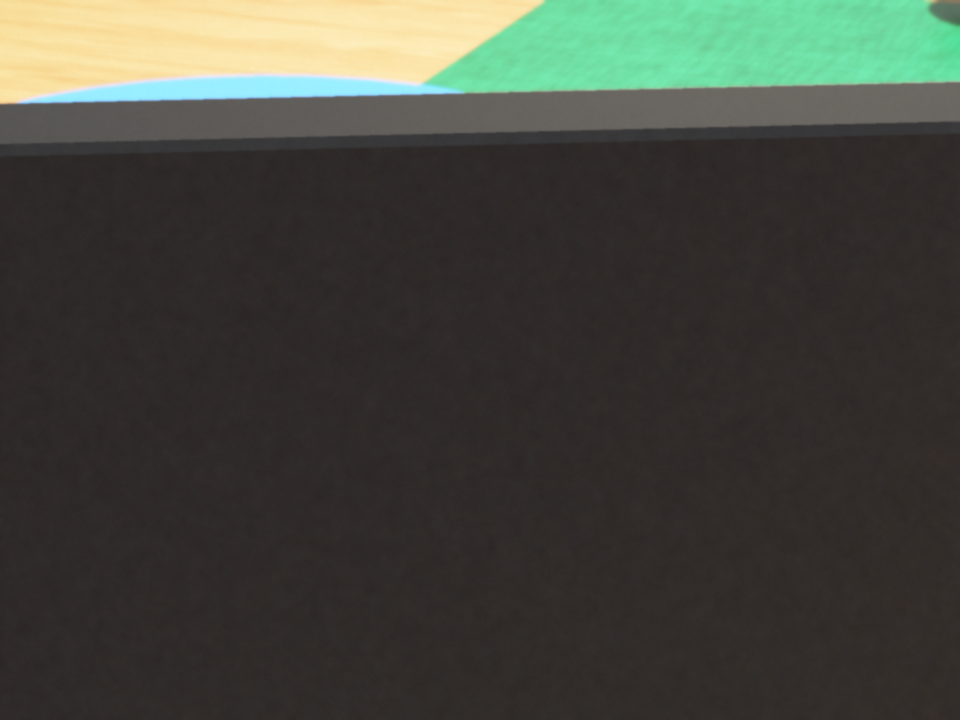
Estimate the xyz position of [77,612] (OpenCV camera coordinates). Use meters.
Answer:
(-0.058, 0.036, 0.413)

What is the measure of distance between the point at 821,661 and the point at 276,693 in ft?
0.270

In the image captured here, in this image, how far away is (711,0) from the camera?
115.5 cm

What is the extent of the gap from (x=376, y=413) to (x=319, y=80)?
1.941ft

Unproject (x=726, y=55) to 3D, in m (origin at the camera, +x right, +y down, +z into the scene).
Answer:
(0.091, -0.113, 1.073)

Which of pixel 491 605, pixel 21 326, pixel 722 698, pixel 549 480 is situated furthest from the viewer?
pixel 722 698

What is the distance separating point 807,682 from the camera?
17.41 inches

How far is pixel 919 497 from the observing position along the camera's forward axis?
1.314ft

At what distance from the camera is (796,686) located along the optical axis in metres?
0.443

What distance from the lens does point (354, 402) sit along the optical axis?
374 millimetres

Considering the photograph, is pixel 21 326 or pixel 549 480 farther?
pixel 549 480

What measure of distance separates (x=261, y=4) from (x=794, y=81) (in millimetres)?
237

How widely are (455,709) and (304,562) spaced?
50 mm

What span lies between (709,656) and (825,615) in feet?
0.064

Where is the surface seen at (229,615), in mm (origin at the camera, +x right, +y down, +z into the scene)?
(-36, 37, 416)

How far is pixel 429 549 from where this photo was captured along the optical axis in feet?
1.327

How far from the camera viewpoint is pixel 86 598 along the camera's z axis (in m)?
0.410

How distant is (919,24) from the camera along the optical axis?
111.6 cm

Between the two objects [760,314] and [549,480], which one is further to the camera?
[549,480]

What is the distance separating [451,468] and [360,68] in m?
0.685

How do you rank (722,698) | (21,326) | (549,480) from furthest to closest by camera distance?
(722,698), (549,480), (21,326)

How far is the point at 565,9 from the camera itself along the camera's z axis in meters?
1.143
